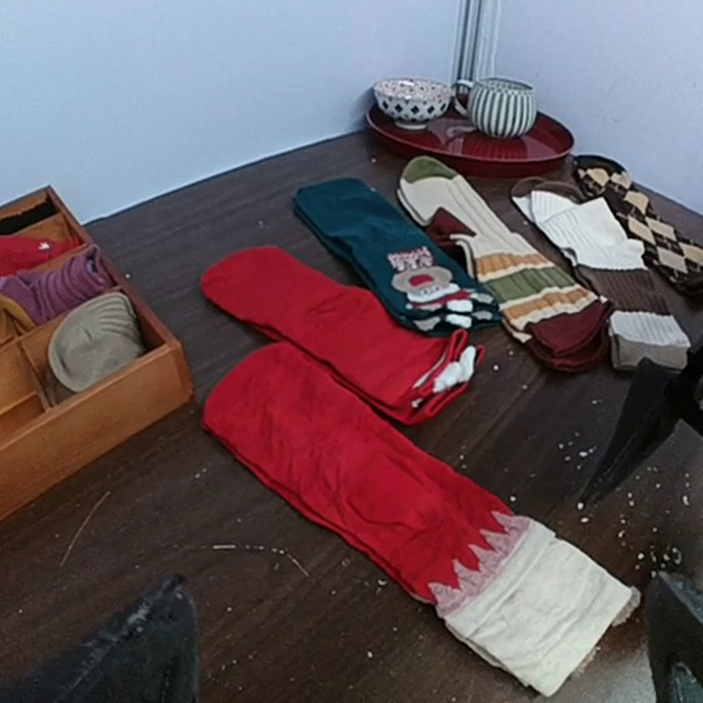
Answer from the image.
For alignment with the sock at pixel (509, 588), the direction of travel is right.
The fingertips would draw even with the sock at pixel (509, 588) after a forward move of 4 in.
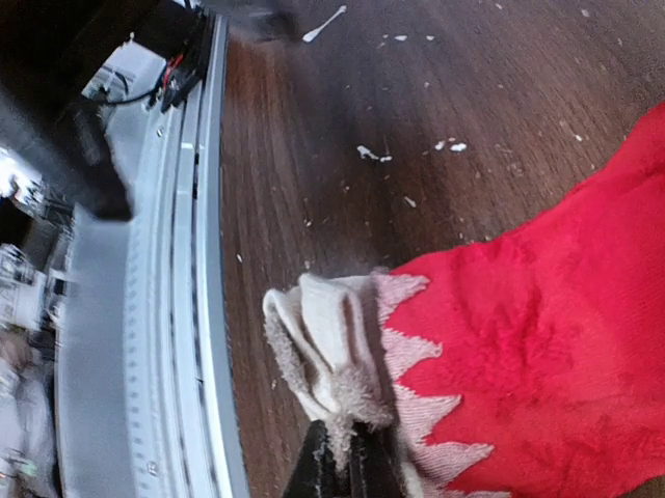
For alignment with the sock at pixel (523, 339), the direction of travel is right.
